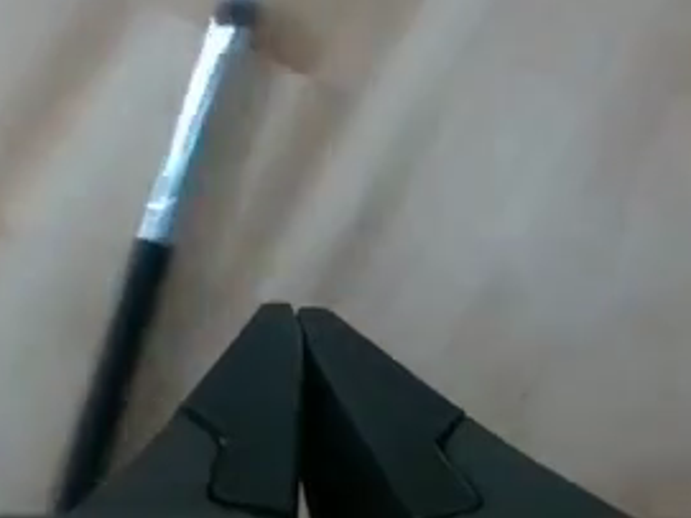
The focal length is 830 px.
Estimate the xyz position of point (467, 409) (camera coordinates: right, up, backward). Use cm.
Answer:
(1.8, -2.3, -13.5)

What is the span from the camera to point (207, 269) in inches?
5.51

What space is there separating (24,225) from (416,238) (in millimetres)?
69

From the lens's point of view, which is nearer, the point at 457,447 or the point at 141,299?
the point at 457,447

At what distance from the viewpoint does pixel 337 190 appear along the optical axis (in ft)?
0.466

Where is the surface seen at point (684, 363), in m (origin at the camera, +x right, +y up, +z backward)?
(0.050, -0.016, -0.135)

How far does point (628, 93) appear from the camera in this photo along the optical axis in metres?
0.144

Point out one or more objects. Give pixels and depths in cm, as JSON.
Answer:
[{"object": "brush", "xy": [161, 246], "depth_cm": 14.0}]

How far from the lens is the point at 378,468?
2.67 inches

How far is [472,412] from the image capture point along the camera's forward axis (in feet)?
0.441

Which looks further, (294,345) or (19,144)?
(19,144)

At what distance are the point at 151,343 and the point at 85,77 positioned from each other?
51 millimetres

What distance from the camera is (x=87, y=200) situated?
14.3 cm

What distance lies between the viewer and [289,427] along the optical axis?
0.237 ft

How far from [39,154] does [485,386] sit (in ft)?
0.286

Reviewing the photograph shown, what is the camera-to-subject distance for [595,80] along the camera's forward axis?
144 mm

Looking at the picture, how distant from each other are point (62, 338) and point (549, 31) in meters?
0.099

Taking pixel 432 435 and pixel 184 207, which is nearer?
pixel 432 435
